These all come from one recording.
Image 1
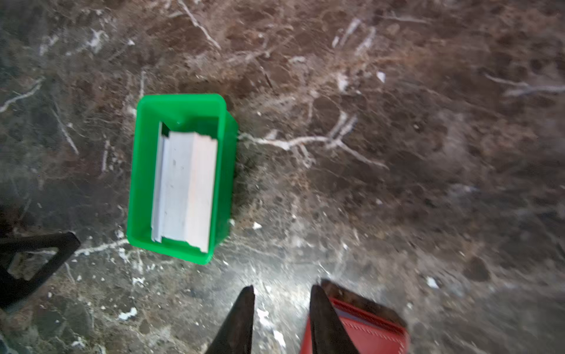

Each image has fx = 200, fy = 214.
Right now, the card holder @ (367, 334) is 103 mm from the gripper tips.
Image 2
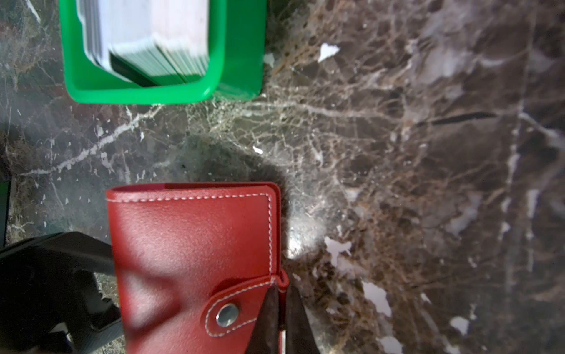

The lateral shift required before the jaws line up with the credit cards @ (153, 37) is 39 mm to the left.
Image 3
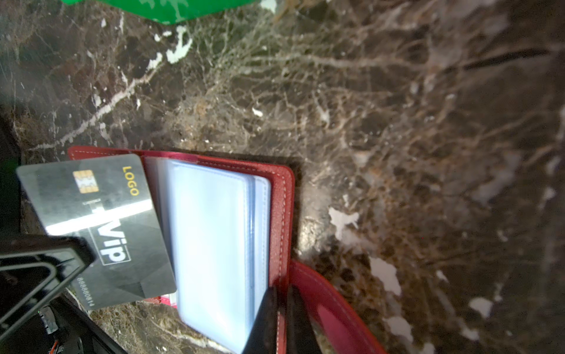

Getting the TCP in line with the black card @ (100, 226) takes 98 mm to the left and 19 mm up.
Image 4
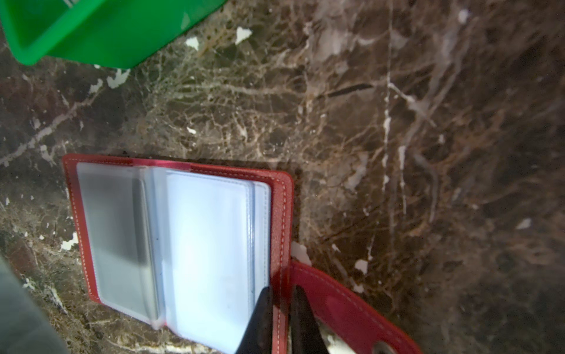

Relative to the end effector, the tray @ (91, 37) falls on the left.
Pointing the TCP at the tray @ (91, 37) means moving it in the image up.
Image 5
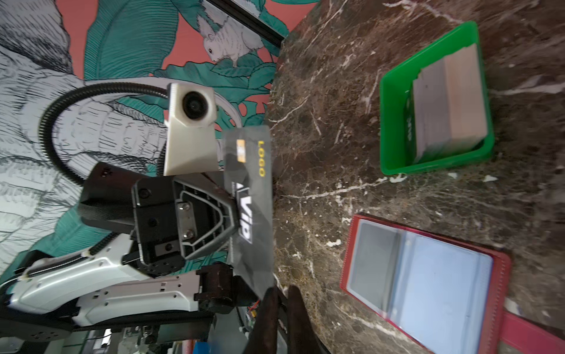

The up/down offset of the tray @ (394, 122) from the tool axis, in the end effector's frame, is 39 mm up.
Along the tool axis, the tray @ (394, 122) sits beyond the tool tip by 197 mm.
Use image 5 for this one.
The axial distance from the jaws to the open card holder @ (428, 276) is 75 mm.
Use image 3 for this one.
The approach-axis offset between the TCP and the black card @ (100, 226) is 27 mm.
